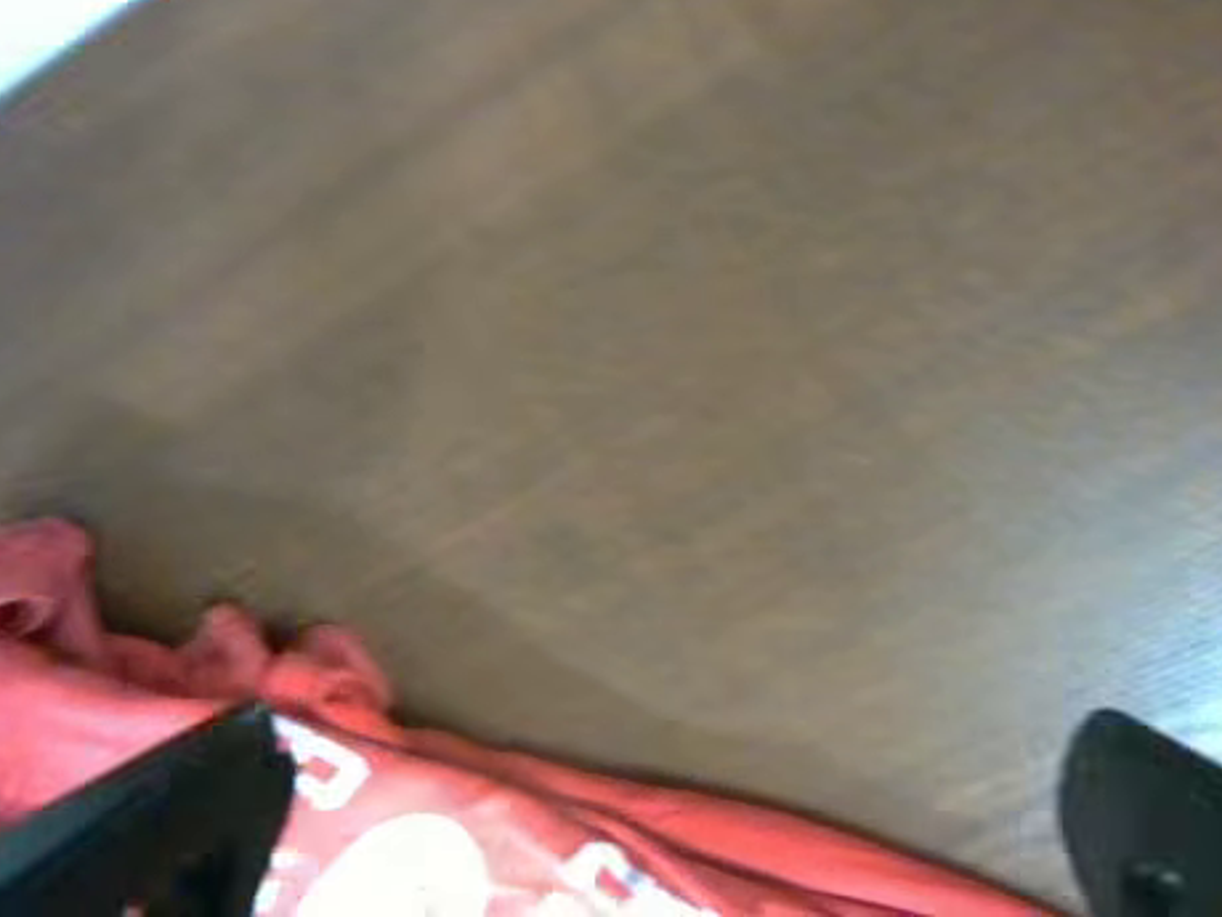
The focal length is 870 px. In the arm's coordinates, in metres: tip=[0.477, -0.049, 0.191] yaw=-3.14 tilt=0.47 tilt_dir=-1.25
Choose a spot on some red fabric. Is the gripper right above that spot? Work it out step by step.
Red fabric: at (524, 835)
Going straight down, the gripper lands at: (767, 552)
Offset right in the image ~ -0.076 m
Offset up in the image ~ -0.091 m
Image right, in the arm's axes = (cos(yaw), sin(yaw)) = (cos(-3.14), sin(-3.14)) = (-1.000, -0.002)
Image up, in the arm's axes = (-sin(yaw), cos(yaw)) = (0.002, -1.000)
Move = offset right * image right + offset up * image up = -0.076 * (-1.000, -0.002) + (-0.091) * (0.002, -1.000) = (0.076, 0.091) m
Target = tip + move = (0.477, -0.049) + (0.076, 0.091) = (0.553, 0.042) m
Distance to move = sqrt(0.076**2 + 0.091**2) = 0.119 m
Lined up (within 0.02 m)? 0.119 >= 0.02, so no
